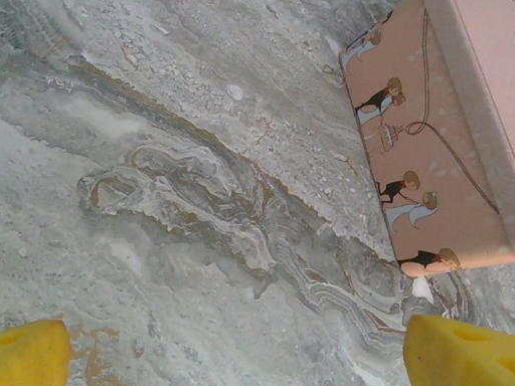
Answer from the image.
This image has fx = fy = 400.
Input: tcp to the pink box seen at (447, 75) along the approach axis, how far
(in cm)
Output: 16.4 centimetres
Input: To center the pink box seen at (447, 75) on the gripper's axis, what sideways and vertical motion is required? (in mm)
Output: 122 millimetres right / 35 millimetres up
